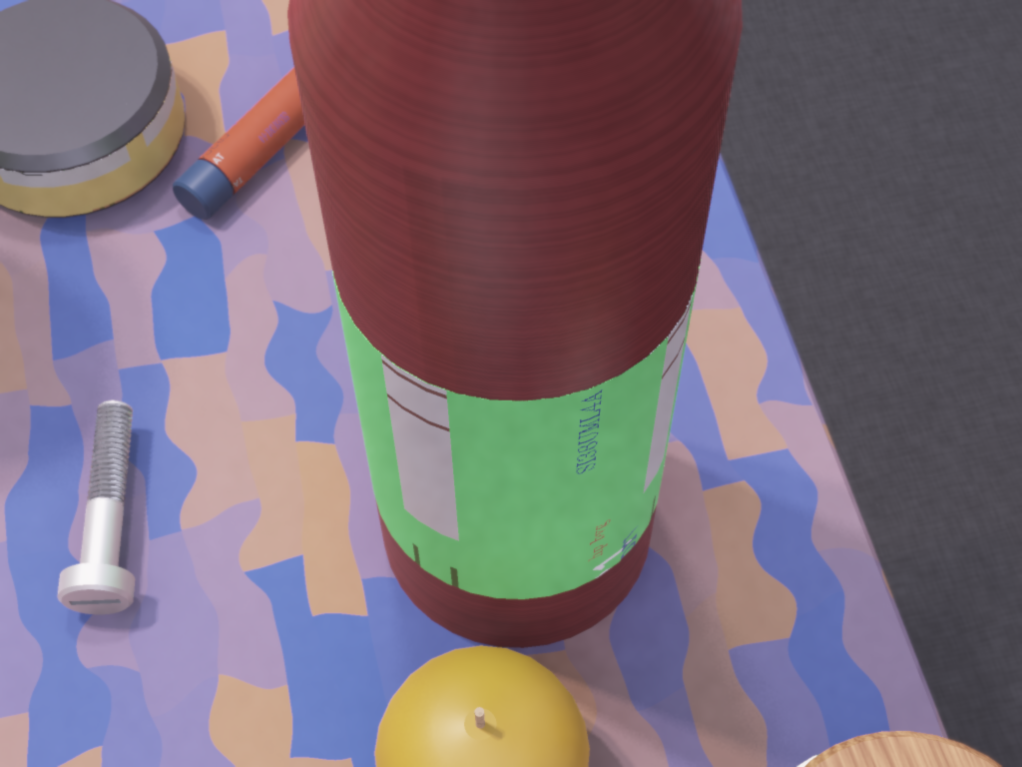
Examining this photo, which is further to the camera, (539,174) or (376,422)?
(376,422)

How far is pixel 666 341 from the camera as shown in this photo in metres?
0.344

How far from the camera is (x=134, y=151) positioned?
0.538 meters

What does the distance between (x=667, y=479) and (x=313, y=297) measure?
0.143 metres

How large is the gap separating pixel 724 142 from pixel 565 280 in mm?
1351

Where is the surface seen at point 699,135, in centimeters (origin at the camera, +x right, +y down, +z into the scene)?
(3.5, -4.7, 28.2)

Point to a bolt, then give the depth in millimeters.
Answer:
[103, 521], 472 millimeters

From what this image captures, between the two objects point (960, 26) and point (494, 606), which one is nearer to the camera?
point (494, 606)

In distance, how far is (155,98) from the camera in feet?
1.770

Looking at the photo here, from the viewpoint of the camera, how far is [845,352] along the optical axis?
4.831ft

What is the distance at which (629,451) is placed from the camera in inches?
14.86

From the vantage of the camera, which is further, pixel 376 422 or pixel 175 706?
pixel 175 706

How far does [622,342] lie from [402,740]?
0.142m

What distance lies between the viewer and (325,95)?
0.904 ft

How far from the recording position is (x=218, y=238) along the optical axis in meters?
0.549

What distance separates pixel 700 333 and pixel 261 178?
175mm

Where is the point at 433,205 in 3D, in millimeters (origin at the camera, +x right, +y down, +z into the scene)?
(-14, -33, 277)

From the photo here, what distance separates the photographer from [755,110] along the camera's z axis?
5.347 feet
